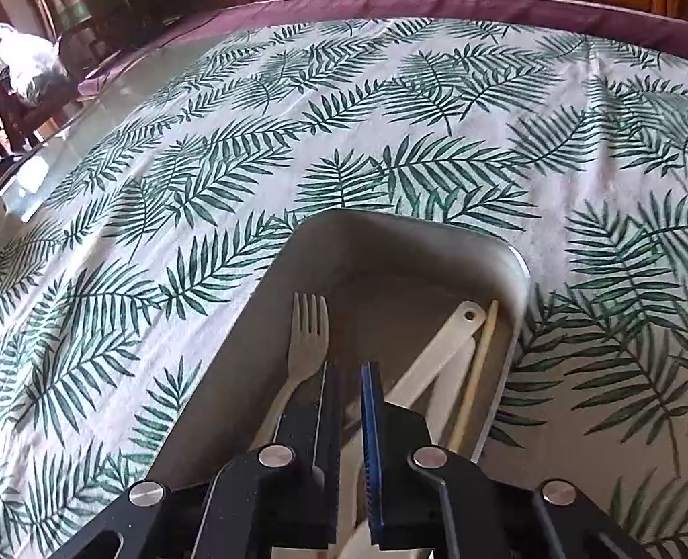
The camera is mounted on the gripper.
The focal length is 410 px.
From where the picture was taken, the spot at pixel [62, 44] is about 113.3 centimeters away.
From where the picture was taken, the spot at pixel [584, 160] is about 27.6 centimeters away.
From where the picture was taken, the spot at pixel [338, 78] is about 43.2 centimeters away.
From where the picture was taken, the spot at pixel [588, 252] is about 23.0 centimeters away.
